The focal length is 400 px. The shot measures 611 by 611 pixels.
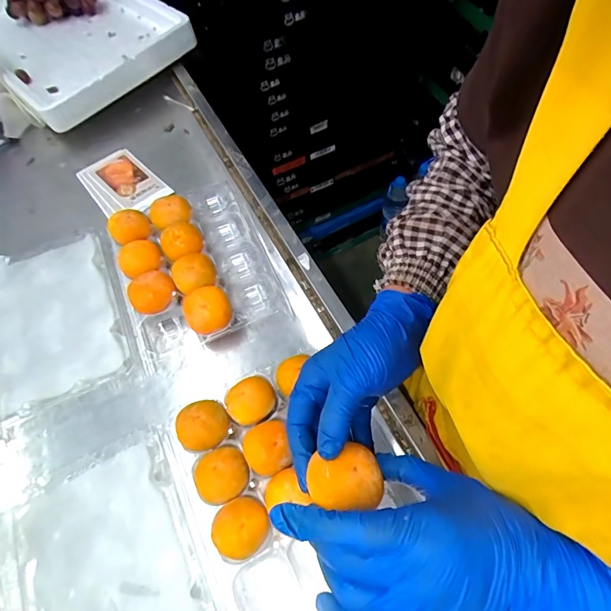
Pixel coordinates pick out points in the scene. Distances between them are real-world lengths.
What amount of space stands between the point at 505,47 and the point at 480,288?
116 millimetres

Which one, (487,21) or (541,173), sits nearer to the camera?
(541,173)

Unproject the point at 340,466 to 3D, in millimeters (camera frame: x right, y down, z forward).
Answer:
(23, 105, 258)

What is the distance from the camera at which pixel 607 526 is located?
0.167 meters

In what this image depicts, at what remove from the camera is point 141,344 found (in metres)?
0.486

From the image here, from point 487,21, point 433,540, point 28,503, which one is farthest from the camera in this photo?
point 487,21

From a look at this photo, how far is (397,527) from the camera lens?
0.196 m

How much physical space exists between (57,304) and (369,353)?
41.9 centimetres

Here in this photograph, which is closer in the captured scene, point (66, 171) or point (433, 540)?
point (433, 540)

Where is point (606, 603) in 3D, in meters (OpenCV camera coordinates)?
(0.151, 0.150, 0.184)

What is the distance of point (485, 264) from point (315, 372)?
14.8 cm

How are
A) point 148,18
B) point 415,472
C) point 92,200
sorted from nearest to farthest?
point 415,472 → point 92,200 → point 148,18

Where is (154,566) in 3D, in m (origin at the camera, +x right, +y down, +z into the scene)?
(-0.138, 0.241, 0.371)

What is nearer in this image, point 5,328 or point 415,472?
point 415,472

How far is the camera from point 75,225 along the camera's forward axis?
0.568m

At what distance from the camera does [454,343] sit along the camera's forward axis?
219 millimetres

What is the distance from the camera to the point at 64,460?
1.394 feet

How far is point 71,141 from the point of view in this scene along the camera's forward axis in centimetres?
64.4

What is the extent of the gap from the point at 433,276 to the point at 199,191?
1.254 feet

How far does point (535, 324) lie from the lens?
0.527 feet

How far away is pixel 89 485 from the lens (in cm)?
40.9

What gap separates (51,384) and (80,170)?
320 mm

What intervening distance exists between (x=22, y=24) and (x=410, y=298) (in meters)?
0.827
